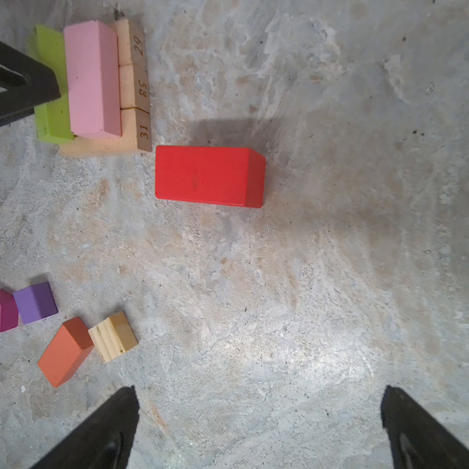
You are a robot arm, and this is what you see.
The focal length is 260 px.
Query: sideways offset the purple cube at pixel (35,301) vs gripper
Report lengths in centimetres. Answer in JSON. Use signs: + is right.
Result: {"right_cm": -20.0}
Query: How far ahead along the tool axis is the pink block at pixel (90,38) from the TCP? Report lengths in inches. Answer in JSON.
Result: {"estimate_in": 5.6}
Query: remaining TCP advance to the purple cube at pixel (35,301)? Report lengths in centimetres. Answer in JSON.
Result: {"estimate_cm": 13.4}
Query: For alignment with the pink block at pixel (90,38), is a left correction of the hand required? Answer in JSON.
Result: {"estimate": true}
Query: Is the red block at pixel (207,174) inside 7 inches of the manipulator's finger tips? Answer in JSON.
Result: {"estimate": true}
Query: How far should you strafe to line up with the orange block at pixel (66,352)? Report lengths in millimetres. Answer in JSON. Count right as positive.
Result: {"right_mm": -168}
